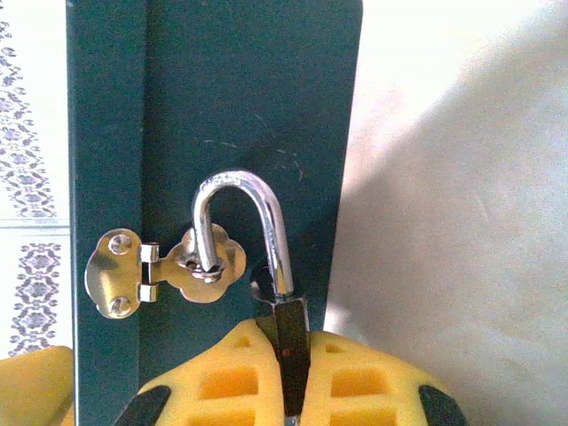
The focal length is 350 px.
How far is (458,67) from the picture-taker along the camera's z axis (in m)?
0.074

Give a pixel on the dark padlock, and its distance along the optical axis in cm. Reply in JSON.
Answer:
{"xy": [290, 324], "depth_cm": 7.9}

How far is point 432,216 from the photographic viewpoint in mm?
80

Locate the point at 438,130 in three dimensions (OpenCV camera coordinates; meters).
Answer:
(0.035, -0.020, 0.078)

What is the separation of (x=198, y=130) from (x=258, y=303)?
4.8 cm

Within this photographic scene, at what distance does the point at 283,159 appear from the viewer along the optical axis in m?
0.103

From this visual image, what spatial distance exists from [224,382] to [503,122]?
2.95 inches

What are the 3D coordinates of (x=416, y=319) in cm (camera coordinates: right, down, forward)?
(3.2, 2.5, 8.4)

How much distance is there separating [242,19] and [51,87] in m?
0.481

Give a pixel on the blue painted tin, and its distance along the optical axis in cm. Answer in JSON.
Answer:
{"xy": [249, 98], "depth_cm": 9.6}

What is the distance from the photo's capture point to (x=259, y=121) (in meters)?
0.098

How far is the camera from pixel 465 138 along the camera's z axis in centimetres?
7.2

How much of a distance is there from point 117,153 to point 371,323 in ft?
0.267

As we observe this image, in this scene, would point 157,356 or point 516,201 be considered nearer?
point 516,201

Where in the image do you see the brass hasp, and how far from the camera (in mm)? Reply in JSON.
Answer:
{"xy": [191, 267], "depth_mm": 96}

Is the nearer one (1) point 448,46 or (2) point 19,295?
(1) point 448,46

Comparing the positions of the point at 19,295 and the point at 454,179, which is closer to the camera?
the point at 454,179

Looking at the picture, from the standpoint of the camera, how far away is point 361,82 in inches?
4.04

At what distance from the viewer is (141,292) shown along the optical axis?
0.090 metres

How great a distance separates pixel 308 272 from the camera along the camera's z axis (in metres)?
0.114
